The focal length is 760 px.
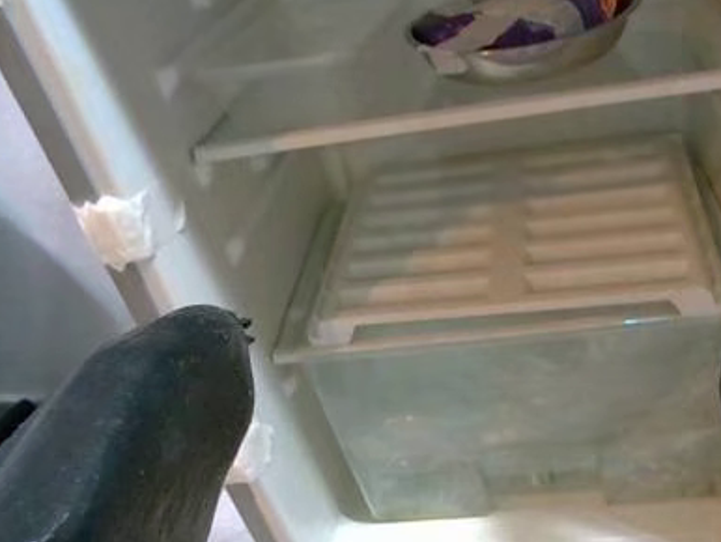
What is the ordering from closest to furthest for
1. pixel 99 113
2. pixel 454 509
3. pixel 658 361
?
pixel 99 113, pixel 658 361, pixel 454 509

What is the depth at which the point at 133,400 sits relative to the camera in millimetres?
72

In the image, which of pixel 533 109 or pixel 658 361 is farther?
pixel 658 361

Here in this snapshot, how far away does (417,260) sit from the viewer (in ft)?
2.111

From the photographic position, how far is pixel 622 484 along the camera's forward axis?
0.669m

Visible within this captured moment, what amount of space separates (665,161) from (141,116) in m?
0.447

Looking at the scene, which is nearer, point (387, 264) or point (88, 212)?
point (88, 212)

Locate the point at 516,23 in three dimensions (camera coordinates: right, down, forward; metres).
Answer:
(0.107, -0.168, 0.518)

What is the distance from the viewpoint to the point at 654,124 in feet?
2.352

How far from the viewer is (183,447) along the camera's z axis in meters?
0.080

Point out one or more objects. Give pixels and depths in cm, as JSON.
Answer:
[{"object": "crisper cover", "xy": [518, 240], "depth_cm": 62.9}, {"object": "bowl", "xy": [522, 25], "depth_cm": 51.5}]

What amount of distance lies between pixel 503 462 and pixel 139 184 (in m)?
0.396

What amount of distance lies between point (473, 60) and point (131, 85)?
21.3 centimetres

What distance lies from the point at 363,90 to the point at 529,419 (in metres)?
0.311

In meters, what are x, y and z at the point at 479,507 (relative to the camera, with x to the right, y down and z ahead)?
(0.112, 0.223, 0.705)

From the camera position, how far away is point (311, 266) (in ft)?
2.282

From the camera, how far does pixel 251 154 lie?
0.526 metres

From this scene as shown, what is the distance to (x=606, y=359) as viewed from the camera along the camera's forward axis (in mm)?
580
